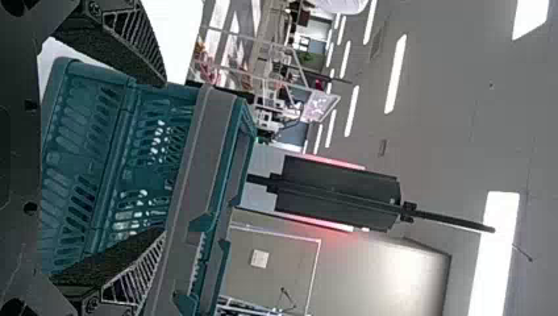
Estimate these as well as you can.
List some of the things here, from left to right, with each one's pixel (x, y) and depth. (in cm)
1. ceiling light: [354, 102]; 627.5 cm
2. ceiling light: [402, 44]; 466.6 cm
3. ceiling light: [494, 260]; 187.8 cm

